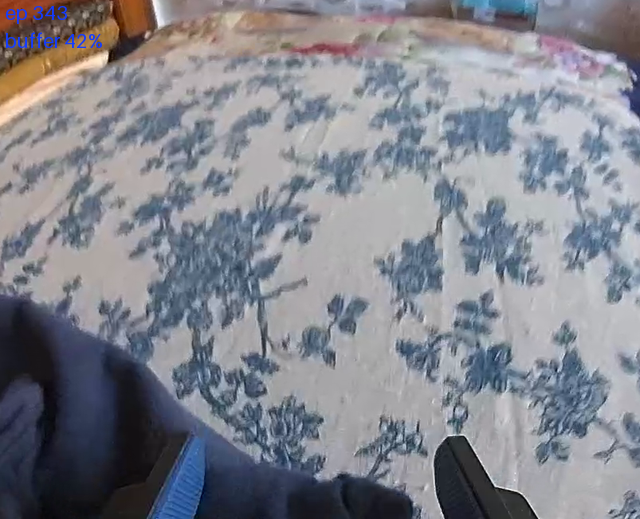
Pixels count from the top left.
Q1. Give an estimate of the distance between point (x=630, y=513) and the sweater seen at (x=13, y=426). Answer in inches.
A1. 8.4 inches

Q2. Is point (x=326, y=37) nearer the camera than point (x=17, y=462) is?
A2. no

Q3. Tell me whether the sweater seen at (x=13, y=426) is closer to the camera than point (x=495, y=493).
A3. no

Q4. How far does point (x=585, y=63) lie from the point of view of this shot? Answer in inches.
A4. 42.6 inches

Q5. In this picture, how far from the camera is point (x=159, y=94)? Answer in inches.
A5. 15.2 inches

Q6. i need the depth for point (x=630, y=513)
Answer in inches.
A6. 4.8 inches

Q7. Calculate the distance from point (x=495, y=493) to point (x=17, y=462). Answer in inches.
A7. 6.0 inches

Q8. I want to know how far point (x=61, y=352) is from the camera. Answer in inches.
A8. 6.4 inches

